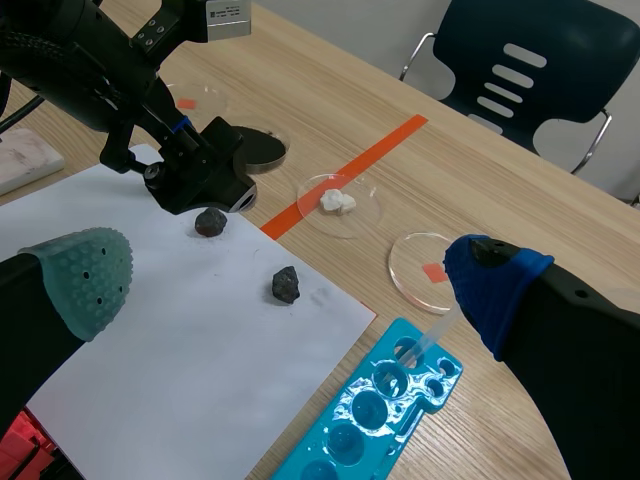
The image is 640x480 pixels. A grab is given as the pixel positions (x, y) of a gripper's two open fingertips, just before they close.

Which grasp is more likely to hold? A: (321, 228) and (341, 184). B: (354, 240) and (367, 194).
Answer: A

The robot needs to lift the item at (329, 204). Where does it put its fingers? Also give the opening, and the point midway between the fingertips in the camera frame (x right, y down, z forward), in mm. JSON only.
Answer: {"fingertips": [[315, 196], [360, 212]], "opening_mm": 49, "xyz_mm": [11, -34, 403]}

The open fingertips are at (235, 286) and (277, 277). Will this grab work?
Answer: No

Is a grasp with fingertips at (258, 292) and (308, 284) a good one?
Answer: Yes

